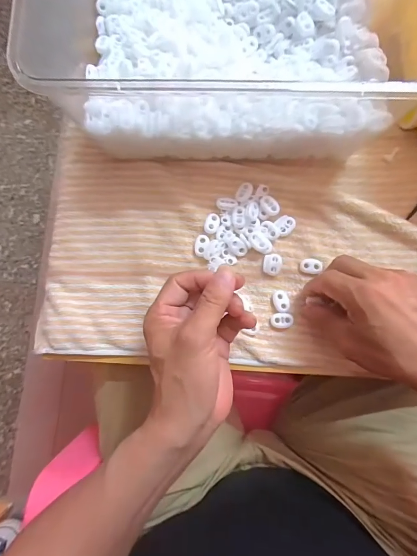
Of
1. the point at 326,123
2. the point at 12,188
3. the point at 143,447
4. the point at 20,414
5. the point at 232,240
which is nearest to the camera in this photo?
the point at 143,447

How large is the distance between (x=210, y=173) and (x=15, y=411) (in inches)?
30.86

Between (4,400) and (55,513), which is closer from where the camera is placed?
(55,513)

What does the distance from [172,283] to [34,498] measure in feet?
0.826

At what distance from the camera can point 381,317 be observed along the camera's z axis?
0.809 ft

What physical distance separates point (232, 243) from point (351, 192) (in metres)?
0.138

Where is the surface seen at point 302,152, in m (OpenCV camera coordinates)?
(0.090, -0.120, 0.315)

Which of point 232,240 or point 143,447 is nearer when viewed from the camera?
point 143,447

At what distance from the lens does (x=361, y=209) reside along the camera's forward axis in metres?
0.334

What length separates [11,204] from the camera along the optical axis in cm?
89.7

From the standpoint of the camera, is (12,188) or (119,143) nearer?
(119,143)

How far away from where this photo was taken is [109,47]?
0.313 meters

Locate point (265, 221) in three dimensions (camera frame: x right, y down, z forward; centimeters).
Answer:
(5.9, -5.9, 34.1)

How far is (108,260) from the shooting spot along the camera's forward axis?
0.344 m

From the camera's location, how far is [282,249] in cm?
34.0

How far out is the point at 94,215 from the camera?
34.8 centimetres

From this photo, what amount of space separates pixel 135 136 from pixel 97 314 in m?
0.174

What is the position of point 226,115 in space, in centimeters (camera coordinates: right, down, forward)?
(1.6, -14.6, 29.6)

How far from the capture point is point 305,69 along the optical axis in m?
0.313

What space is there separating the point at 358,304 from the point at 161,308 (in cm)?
15.4

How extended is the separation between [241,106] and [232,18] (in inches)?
4.46

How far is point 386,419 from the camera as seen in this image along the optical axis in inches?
13.99

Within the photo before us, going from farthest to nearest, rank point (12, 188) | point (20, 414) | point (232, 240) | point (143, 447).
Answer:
point (12, 188)
point (20, 414)
point (232, 240)
point (143, 447)
